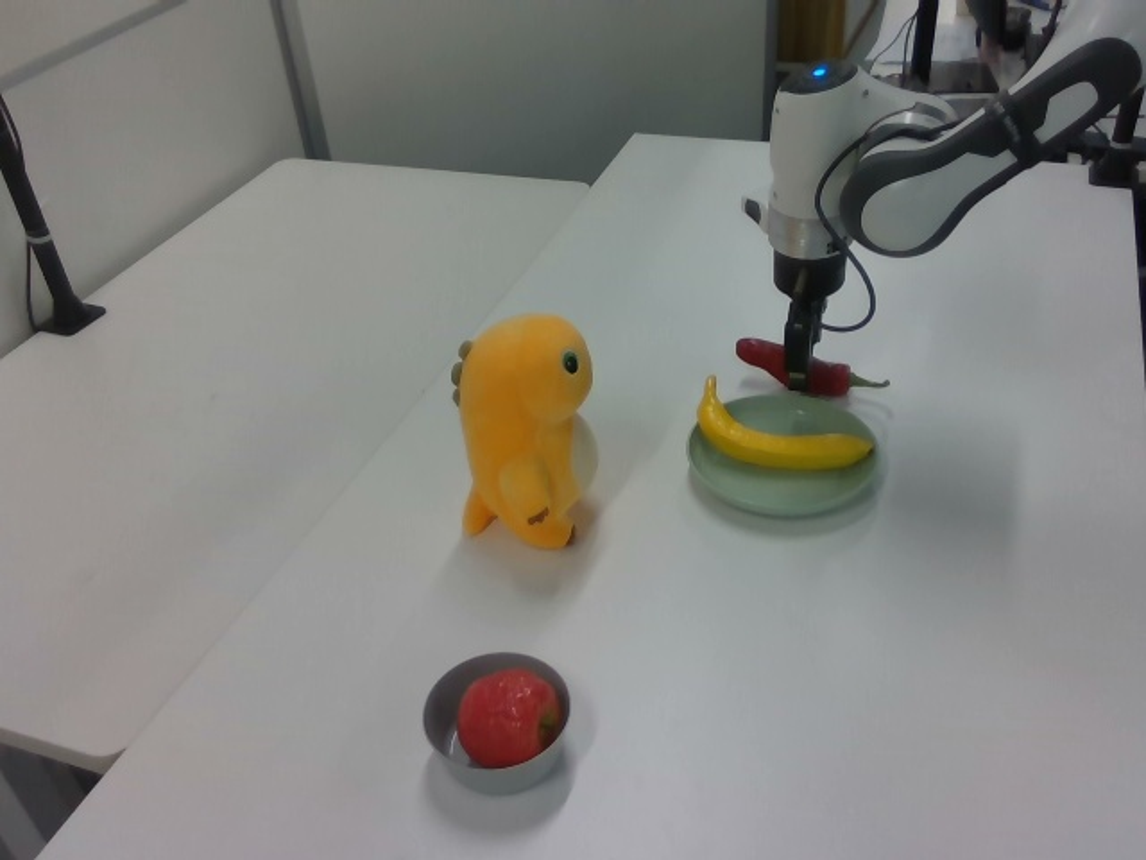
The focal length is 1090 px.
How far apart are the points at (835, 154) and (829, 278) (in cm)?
14.7
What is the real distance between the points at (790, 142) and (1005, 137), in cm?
20.1
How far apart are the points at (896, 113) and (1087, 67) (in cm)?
18.3
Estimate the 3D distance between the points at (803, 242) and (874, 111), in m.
0.14
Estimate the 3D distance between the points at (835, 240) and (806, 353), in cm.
12.5
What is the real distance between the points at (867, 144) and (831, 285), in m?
0.18
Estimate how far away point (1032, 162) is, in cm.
90.9
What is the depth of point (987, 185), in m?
0.93
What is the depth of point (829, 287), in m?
1.14
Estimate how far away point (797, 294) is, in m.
1.14
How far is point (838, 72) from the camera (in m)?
1.00
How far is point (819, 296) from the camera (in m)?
1.14
